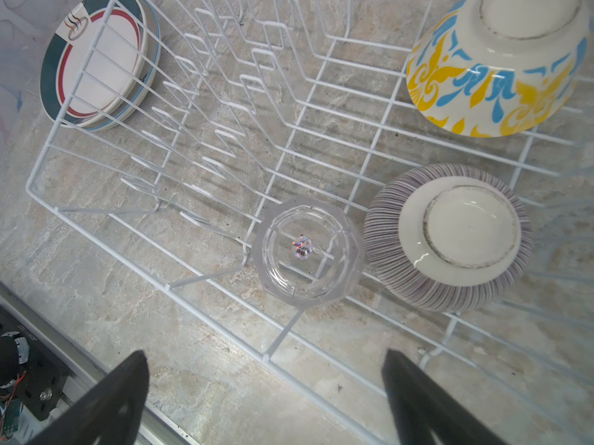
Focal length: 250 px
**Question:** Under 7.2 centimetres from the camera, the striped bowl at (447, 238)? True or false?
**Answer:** False

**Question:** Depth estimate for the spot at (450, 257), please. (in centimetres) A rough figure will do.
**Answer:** 17

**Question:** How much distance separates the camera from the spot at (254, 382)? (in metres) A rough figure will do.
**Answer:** 0.26

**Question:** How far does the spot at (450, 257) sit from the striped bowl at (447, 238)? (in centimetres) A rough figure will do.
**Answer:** 1

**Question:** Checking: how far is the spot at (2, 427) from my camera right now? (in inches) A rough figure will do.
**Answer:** 12

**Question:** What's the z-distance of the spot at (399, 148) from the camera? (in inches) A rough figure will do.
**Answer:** 11

